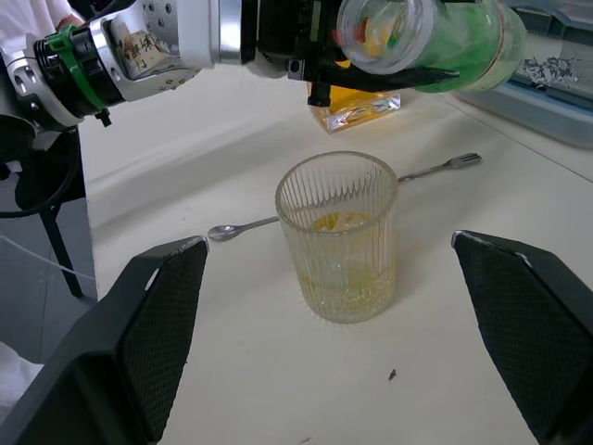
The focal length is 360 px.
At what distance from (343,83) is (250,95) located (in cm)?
27.5

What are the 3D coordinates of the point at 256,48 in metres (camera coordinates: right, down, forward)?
(-0.023, -0.101, 0.214)

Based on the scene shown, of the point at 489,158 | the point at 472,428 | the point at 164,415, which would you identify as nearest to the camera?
the point at 164,415

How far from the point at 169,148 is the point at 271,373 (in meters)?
0.29

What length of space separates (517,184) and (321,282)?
0.20m

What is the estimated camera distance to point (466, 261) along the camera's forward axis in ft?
0.32

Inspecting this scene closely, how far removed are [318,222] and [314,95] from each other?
0.280 feet

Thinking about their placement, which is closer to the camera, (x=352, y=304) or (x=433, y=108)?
(x=352, y=304)

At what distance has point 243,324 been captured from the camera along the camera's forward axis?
25.1 cm

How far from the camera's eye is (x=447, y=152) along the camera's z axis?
0.34 meters

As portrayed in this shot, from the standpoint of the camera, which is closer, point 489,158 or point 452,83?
point 452,83

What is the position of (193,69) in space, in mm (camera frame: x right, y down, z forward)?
(-80, -117, 282)

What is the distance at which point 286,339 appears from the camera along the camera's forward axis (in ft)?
0.78

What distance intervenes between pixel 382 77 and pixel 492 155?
17.5cm

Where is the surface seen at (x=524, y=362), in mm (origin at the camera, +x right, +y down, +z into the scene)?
(47, 29, 73)

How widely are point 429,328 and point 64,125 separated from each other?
31.0 centimetres

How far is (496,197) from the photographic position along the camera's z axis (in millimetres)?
294

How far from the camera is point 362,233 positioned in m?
0.18

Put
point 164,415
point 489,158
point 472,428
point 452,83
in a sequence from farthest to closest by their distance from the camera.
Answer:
point 489,158, point 452,83, point 472,428, point 164,415

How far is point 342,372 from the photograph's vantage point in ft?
0.72

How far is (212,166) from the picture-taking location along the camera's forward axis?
382 mm

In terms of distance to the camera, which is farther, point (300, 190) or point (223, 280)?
point (223, 280)

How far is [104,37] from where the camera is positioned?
0.821ft
